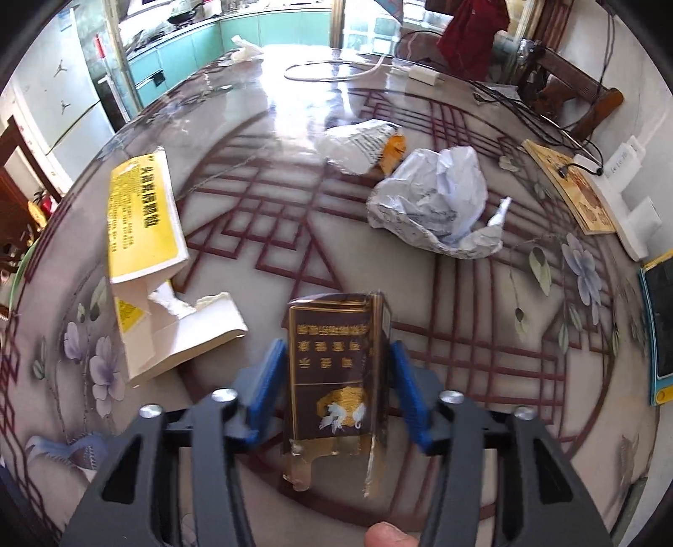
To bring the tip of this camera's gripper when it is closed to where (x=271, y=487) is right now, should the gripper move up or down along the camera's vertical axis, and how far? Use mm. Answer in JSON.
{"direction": "down", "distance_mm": 64}

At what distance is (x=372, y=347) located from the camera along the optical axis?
4.21 inches

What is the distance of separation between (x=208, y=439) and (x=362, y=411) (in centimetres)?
6.3

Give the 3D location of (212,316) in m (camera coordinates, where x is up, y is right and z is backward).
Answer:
(-0.018, -0.067, -0.126)

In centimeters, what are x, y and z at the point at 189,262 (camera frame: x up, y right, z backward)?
(1.3, -9.3, -14.3)

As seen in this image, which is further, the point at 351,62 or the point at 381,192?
the point at 351,62

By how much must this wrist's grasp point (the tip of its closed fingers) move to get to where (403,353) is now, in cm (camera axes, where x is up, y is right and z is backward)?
(0.7, 2.7, 2.4)

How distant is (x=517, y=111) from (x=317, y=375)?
1.779 feet

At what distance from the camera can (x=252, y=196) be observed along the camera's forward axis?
168 millimetres

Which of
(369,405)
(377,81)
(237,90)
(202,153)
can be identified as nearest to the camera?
(369,405)

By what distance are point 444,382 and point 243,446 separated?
0.10 m

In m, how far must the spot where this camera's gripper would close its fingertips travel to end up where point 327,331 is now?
0.03

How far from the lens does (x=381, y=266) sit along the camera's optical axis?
0.15 metres

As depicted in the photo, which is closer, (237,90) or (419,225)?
(419,225)

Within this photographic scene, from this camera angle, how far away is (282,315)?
0.13 meters

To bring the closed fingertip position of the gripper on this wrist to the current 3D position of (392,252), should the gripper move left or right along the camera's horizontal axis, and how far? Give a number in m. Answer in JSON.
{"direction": "right", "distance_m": 0.032}

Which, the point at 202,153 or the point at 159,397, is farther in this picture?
the point at 202,153

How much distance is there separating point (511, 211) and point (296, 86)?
287 millimetres

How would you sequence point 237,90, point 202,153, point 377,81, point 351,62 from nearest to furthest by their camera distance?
point 202,153
point 237,90
point 377,81
point 351,62

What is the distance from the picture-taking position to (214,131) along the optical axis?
20.6 centimetres

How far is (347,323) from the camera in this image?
110 mm

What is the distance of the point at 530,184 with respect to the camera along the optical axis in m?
0.21

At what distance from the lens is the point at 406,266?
151 mm

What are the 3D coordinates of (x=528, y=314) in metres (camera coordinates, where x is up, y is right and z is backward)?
(-0.021, 0.132, -0.142)

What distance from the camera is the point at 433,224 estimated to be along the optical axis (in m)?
0.12

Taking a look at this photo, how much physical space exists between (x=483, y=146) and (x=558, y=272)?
0.16m

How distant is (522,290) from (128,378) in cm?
26.5
